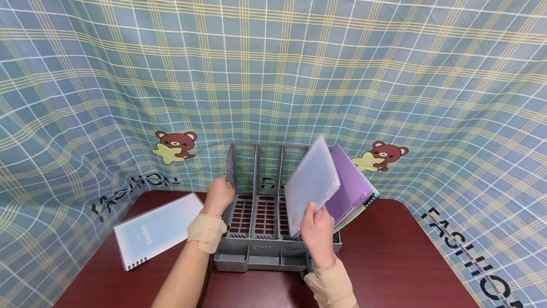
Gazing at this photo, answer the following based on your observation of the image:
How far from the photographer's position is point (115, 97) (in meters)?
0.50

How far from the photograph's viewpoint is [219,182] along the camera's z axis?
0.54 metres

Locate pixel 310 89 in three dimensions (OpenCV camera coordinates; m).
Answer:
(0.089, -0.169, 0.481)

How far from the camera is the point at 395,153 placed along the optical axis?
2.020ft

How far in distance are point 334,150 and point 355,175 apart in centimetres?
13.8

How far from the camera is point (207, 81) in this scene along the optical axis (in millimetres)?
452

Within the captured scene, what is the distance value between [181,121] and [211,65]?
0.20 meters

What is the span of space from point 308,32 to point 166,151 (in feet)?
1.67

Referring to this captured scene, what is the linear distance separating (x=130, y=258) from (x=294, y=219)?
0.46 metres

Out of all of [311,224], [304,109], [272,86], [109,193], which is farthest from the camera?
[109,193]

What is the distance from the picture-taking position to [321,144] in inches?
19.64

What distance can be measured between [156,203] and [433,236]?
102.2 centimetres

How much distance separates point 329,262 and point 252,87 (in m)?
0.45

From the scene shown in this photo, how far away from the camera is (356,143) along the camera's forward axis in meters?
0.61

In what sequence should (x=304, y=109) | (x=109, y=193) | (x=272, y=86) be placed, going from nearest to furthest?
(x=272, y=86), (x=304, y=109), (x=109, y=193)

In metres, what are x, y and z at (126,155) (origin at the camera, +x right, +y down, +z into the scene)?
(-0.437, 0.006, 0.604)

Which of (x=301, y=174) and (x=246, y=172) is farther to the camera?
(x=246, y=172)

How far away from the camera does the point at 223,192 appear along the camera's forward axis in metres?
0.51

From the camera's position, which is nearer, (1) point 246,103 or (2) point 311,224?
(2) point 311,224

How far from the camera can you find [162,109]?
502 millimetres

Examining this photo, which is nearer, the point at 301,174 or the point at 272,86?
the point at 272,86

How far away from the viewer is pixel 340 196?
0.55 metres

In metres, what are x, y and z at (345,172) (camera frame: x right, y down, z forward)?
(0.197, 0.057, 0.549)
